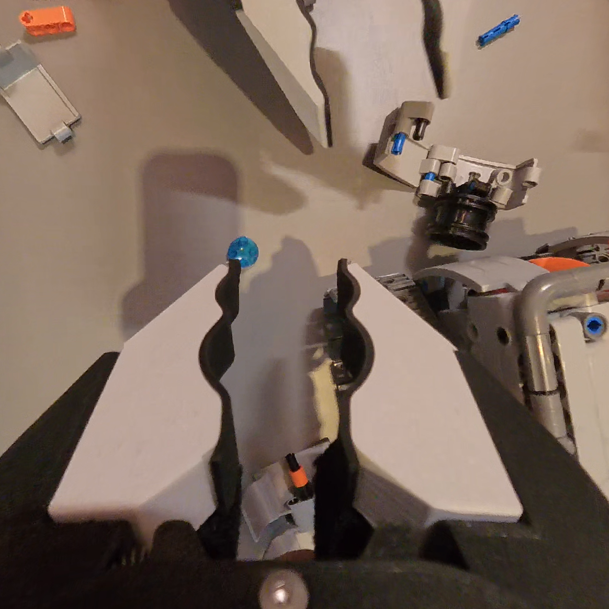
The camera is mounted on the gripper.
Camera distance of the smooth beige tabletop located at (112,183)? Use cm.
I'd say 21.1 centimetres.
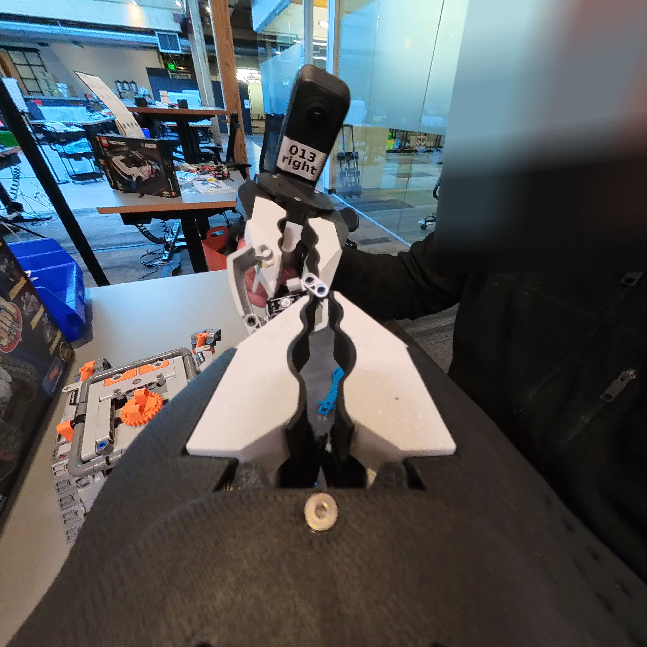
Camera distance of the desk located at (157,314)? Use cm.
I'd say 49.6 centimetres.
